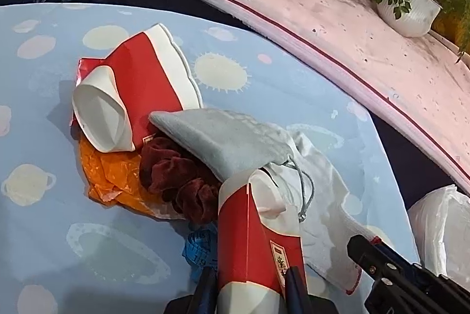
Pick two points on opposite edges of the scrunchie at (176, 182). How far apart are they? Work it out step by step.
Physical size ≈ 3.5 cm
Edge pixels: (165, 202), (197, 158)
Apparent size = √((197 − 165)² + (202 − 158)²) = 54 px
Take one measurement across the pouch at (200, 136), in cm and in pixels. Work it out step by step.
Physical size ≈ 9.3 cm
Edge pixels: (150, 118), (280, 165)
Apparent size = √((280 − 150)² + (165 − 118)²) = 138 px
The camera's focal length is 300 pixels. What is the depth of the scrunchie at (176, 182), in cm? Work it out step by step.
Depth = focal length × physical size / apparent size = 300 × 3.5 / 54 = 19.4 cm
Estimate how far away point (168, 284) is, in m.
0.18
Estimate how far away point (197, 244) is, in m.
0.19
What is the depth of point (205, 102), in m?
0.28
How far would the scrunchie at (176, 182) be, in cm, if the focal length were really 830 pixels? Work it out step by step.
Depth = focal length × physical size / apparent size = 830 × 3.5 / 54 = 53.8 cm
